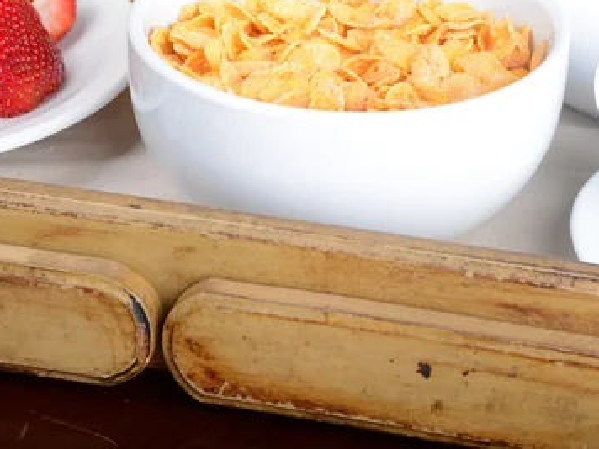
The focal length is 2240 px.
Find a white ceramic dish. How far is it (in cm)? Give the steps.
Position in the image: (349, 147)
Edge pixels: (130, 83), (557, 120)
Apparent size = √((557 − 130)² + (120 − 83)²) = 429 px
Real size ≈ 13.3 cm
Distance = focal length × real size ÷ apparent size = 2240 × 13.3 ÷ 429 = 69.4 cm
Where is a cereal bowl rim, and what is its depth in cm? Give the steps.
Position in the image: (308, 113)
Edge pixels: (130, 32), (567, 32)
Apparent size = 567 − 130 = 437 px
Real size ≈ 14.0 cm
Distance = focal length × real size ÷ apparent size = 2240 × 14.0 ÷ 437 = 71.8 cm
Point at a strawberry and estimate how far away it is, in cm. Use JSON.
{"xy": [9, 54], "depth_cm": 77.6}
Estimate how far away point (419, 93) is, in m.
0.721
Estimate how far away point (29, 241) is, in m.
0.671
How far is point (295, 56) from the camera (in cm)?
73.8
